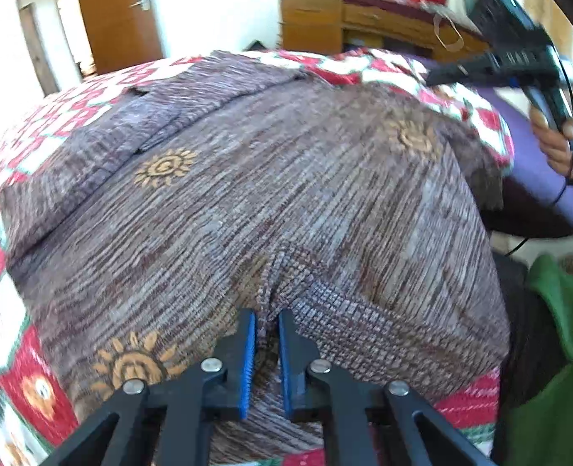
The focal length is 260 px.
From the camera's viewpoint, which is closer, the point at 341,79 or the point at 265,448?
the point at 265,448

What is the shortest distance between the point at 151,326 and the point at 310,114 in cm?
25.1

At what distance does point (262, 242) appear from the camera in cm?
15.8

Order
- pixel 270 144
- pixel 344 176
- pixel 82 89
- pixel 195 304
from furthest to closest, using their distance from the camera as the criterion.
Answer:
pixel 82 89 → pixel 270 144 → pixel 344 176 → pixel 195 304

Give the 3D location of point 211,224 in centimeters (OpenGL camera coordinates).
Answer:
(-5.0, 0.6, -16.6)

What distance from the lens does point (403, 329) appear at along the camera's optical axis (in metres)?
0.120

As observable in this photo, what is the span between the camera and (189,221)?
166 millimetres

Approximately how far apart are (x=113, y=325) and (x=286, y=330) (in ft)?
0.348

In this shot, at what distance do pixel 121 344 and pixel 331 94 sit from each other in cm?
33.5

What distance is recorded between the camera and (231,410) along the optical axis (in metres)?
0.058

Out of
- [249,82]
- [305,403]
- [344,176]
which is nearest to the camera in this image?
[305,403]

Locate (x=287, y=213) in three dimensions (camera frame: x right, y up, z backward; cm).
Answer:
(0.0, 1.3, -17.3)

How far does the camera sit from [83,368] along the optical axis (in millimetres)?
99

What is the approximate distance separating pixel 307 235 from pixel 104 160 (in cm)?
22.4

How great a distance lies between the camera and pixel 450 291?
0.435ft

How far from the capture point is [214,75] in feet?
1.068

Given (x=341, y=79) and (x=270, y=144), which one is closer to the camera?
(x=270, y=144)

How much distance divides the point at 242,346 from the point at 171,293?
72 mm

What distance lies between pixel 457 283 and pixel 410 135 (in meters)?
0.160

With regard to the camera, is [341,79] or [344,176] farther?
[341,79]

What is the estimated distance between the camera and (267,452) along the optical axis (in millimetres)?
87

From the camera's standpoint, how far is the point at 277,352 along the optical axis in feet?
0.380

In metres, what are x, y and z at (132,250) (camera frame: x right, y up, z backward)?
(-0.105, -0.011, -0.151)
